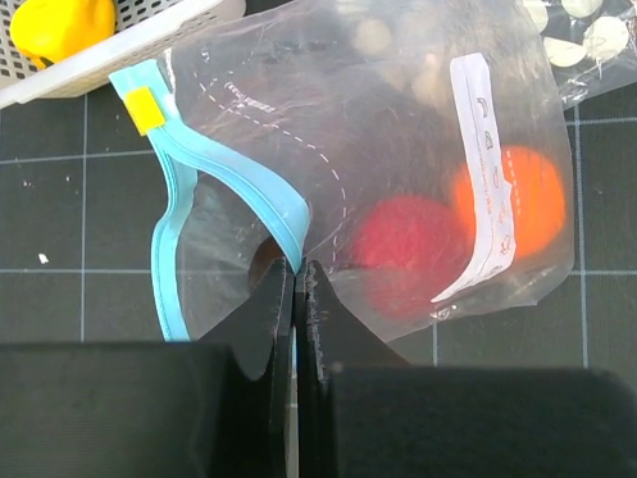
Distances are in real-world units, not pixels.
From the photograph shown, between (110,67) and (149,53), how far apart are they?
1.75 inches

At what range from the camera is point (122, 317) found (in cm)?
45.2

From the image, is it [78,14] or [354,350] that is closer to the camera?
[354,350]

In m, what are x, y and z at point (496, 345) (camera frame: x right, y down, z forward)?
(0.132, 0.078, 0.379)

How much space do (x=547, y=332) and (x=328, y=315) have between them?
0.32 meters

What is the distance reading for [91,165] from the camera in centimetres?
46.1

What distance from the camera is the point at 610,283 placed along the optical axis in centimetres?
36.1

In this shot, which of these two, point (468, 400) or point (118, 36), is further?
point (118, 36)

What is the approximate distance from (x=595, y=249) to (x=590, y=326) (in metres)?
0.06

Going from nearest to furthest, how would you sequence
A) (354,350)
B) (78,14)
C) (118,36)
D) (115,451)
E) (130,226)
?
1. (115,451)
2. (354,350)
3. (118,36)
4. (78,14)
5. (130,226)

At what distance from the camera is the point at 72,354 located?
0.112 ft

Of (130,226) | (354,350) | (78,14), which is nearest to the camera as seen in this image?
(354,350)

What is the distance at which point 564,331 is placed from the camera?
14.47 inches

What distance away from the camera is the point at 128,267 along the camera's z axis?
451 millimetres

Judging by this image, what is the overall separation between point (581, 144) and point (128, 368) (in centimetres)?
39.7

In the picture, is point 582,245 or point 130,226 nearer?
point 582,245

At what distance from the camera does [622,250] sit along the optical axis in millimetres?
359

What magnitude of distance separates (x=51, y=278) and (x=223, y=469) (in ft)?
1.61

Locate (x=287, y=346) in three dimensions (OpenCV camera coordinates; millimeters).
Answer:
(-5, 19, 89)

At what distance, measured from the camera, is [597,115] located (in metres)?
0.36

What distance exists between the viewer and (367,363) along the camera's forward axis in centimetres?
8.1

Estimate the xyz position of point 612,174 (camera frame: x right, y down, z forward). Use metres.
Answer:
(0.210, -0.046, 0.361)

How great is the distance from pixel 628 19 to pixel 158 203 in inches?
15.59
